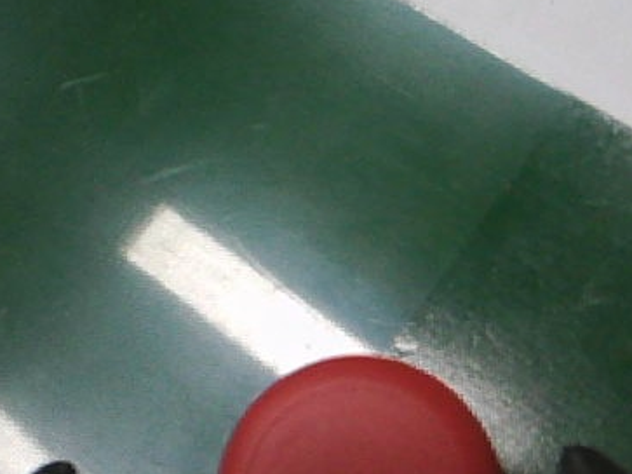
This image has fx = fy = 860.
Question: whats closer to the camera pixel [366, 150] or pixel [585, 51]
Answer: Pixel [366, 150].

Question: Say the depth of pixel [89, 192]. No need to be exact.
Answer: 21 cm.

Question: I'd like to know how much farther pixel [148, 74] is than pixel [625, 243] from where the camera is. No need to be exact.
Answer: 4 cm.

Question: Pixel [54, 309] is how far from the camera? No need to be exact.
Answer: 21 cm.

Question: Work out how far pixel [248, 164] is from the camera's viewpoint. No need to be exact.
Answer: 21 cm.

